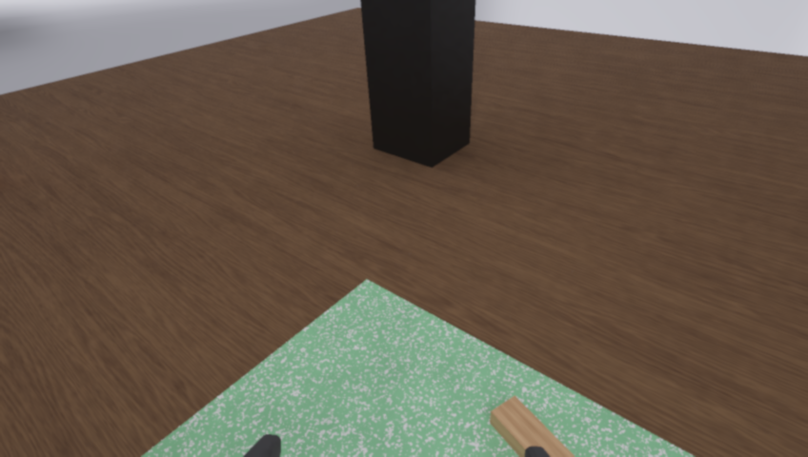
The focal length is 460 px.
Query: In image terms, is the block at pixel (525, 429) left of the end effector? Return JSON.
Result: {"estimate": false}
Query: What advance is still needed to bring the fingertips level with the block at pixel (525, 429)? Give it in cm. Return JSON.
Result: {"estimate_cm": 22.1}
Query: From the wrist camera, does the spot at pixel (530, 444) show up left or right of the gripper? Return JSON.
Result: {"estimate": "right"}
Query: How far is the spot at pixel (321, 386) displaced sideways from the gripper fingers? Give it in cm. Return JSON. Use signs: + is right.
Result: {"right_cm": -8.0}
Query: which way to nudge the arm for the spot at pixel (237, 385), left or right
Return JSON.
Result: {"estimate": "left"}
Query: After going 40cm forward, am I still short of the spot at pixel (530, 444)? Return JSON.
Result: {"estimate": false}
